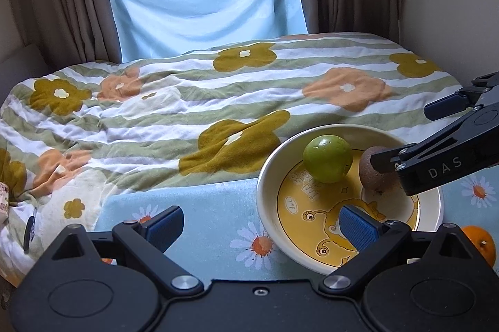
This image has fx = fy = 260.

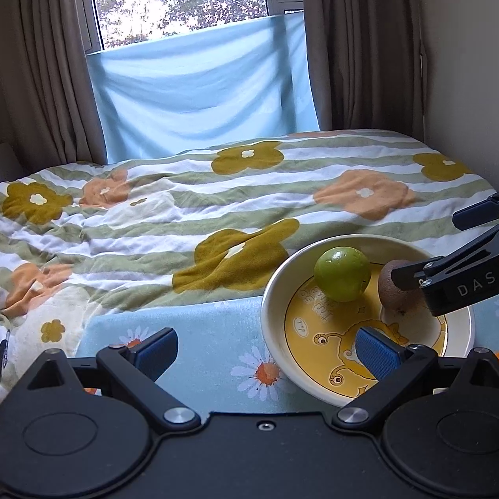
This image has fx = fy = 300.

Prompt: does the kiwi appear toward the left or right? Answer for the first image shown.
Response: right

